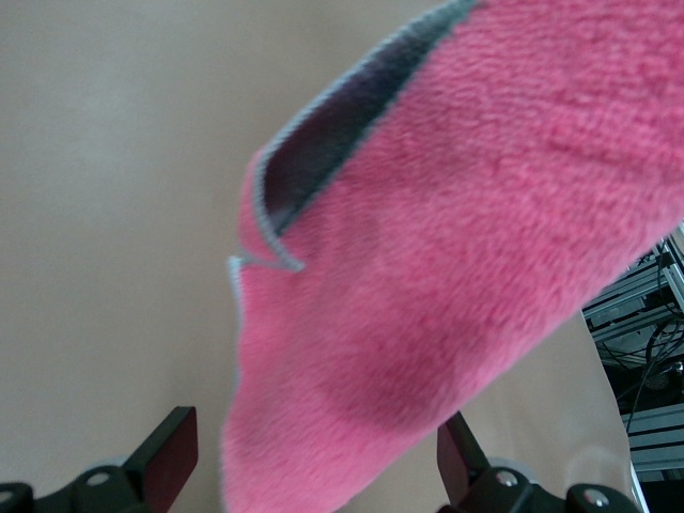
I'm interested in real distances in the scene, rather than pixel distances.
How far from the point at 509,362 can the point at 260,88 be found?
616 mm

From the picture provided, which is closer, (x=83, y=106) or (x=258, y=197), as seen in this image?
(x=258, y=197)

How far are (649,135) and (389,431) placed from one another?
10.9cm

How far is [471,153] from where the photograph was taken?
0.119 m

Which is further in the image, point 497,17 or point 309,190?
point 309,190

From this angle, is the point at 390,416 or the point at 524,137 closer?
the point at 524,137

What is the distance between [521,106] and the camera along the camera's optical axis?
0.366 ft

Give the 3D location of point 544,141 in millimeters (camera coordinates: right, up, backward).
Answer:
(52, 31, -108)

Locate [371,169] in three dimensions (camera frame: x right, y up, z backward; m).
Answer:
(0.009, 0.030, -0.138)

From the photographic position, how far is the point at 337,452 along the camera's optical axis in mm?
144

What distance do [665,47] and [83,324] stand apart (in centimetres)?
41.9

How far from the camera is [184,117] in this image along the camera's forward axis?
52.8 centimetres

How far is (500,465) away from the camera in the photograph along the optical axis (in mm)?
504

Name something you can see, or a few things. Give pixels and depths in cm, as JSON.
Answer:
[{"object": "towel", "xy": [448, 277], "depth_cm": 12.2}]

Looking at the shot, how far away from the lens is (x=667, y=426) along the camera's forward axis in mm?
1316

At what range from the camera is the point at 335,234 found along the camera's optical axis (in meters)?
0.147

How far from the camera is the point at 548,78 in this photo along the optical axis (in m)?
0.108
